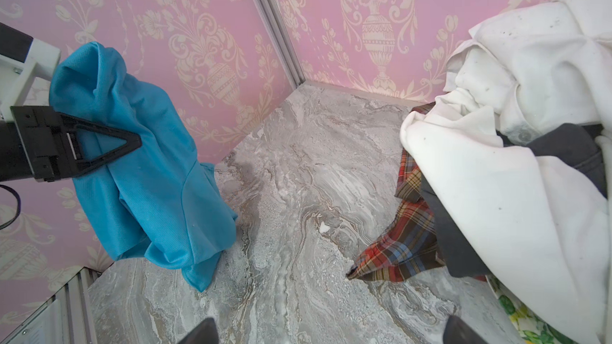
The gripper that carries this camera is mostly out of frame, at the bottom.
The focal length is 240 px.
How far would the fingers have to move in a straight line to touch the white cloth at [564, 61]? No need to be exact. roughly 13 inches
